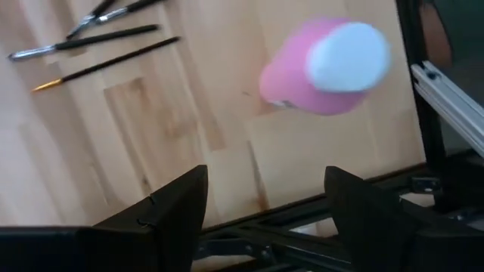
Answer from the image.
Would you say the pink bottle is left or right of the gripper?
Answer:
Right.
Along the tool's pointing axis, how far past the tip is the pink bottle (cm)?
Answer:
About 1.2 cm.
image from the wrist: is it up or down to get on the pink bottle
Answer:
Up.
